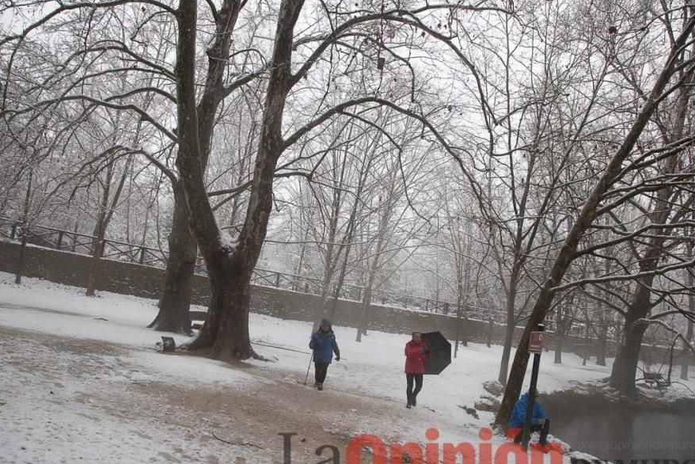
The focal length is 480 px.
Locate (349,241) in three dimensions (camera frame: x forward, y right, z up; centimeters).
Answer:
(1827, 7, -38)

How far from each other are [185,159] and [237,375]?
12.8 ft

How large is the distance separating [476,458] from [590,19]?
6.99 m

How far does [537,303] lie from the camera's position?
25.9 feet

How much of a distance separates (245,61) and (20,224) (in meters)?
11.1

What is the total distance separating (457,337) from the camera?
19755 mm

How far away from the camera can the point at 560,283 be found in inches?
347

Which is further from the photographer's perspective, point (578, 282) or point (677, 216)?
point (677, 216)

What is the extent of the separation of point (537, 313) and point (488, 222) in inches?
70.4

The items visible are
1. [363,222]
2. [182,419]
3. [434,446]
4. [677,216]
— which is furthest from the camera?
[363,222]

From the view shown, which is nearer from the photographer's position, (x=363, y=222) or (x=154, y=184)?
(x=154, y=184)

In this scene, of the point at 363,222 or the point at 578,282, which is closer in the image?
the point at 578,282

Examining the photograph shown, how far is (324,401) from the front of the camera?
25.8 ft

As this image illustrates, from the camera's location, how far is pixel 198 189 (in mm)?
8686

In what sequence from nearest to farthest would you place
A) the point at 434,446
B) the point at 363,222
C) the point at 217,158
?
the point at 434,446 < the point at 363,222 < the point at 217,158

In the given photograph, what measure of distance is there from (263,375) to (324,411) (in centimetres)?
189

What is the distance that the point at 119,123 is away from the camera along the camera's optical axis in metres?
17.6

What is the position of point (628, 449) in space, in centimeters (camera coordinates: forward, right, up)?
(1227, 715, -554)

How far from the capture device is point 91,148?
1583 centimetres

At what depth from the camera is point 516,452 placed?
7.05m

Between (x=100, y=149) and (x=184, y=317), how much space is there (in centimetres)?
945

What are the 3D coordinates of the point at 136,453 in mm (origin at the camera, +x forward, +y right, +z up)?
(3902, -1741, -1825)

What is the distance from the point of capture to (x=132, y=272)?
60.0 feet
